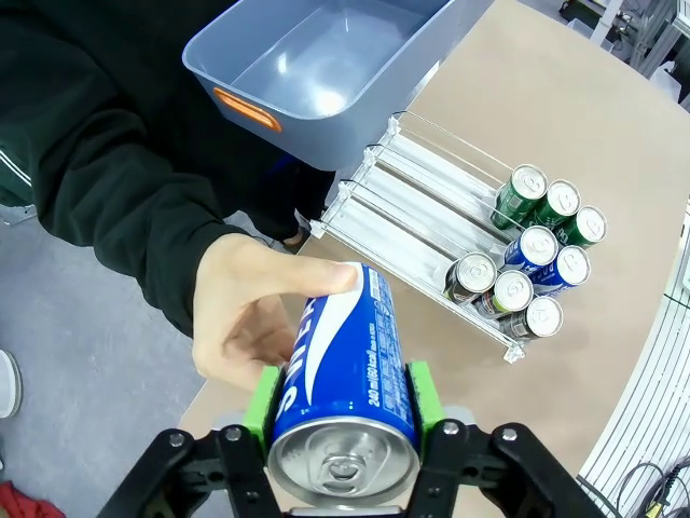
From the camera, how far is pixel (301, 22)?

44.8 cm

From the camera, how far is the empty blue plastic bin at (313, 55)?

43.6 cm

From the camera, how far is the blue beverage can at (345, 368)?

12.5 cm

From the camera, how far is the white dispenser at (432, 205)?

61.5 cm

